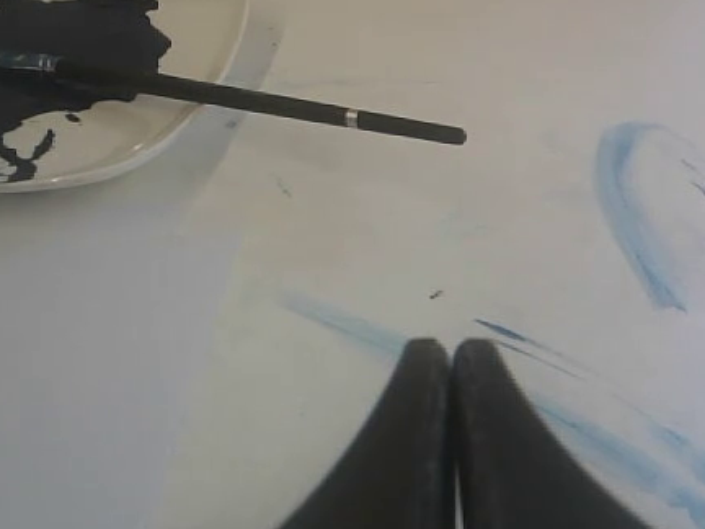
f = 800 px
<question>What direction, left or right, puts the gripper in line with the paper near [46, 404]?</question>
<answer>left</answer>
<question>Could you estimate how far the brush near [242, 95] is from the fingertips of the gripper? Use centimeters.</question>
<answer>31.7</answer>
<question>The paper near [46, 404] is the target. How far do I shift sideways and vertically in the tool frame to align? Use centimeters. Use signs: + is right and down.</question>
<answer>-14.0, 10.2</answer>
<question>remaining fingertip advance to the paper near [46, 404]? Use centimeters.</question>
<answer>14.8</answer>
